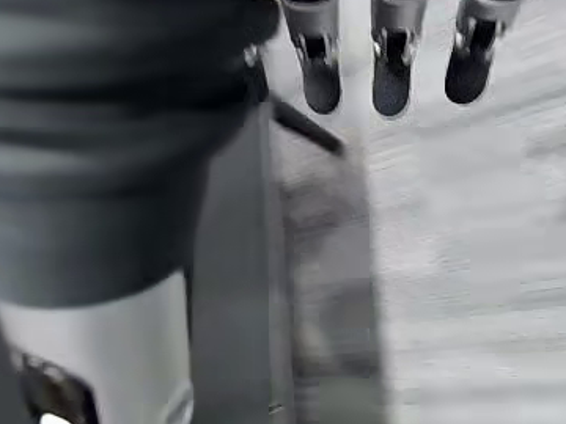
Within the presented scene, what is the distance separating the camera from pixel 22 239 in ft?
0.216

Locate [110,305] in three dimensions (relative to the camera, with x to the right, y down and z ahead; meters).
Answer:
(-0.024, 0.014, 0.075)

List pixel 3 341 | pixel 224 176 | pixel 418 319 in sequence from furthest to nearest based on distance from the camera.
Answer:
pixel 418 319
pixel 224 176
pixel 3 341

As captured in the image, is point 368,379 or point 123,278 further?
point 368,379

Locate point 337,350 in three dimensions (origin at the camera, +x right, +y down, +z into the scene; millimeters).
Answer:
(77, 197, 690)

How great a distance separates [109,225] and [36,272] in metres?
0.011

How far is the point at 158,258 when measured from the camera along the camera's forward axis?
0.257 feet

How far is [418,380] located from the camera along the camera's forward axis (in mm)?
618

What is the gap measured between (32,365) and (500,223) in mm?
585

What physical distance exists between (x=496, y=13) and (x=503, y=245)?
0.503 m

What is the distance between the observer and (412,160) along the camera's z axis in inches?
25.99

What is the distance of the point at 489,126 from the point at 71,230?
0.617 meters

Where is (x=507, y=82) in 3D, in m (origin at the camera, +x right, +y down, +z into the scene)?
(0.279, -0.162, 0.595)

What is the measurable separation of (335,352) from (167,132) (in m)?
0.666

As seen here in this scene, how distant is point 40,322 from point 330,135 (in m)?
0.668

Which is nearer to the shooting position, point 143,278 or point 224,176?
point 143,278

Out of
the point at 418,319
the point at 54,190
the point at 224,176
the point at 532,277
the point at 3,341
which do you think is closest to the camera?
the point at 54,190

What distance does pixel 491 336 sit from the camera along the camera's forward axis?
0.571 m

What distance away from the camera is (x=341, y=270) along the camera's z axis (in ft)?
2.305

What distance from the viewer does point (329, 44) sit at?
0.160 meters

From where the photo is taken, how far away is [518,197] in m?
0.570

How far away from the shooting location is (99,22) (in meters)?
0.054

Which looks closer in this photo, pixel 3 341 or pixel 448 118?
pixel 3 341
